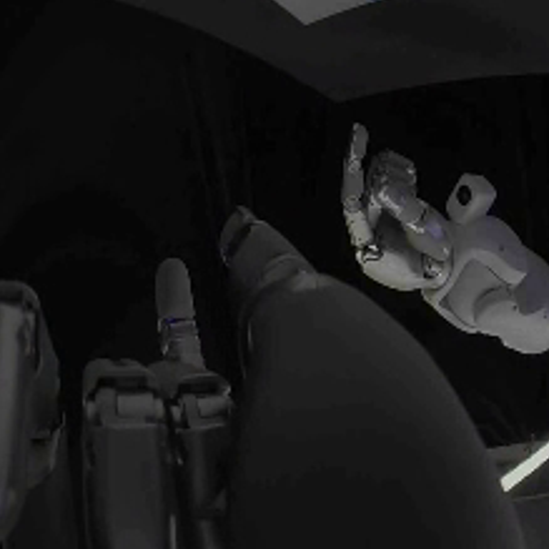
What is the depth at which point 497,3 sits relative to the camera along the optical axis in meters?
0.353

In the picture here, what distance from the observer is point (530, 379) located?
3.596 feet

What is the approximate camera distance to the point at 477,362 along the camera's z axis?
1.086 meters

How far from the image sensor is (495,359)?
3.546 feet

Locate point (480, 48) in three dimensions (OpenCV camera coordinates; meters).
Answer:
(0.370, -0.336, 0.505)

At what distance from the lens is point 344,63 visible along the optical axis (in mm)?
612

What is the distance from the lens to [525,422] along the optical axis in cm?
114.3

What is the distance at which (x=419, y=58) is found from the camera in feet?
1.910

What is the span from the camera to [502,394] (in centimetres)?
111.7

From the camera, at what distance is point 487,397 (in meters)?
1.122
